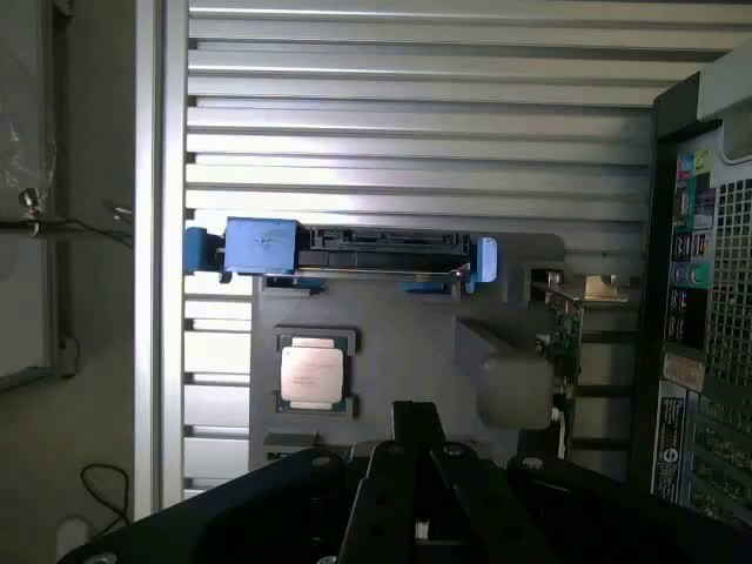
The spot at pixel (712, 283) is 6 centimetres above the work surface.
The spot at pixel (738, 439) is 7 centimetres above the work surface.
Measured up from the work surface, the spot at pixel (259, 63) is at 0 centimetres.
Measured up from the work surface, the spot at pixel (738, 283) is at 8 centimetres.
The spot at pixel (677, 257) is 3 centimetres above the work surface.
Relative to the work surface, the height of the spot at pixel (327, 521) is 24 centimetres.
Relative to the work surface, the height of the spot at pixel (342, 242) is 16 centimetres.
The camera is 33 centimetres above the work surface.
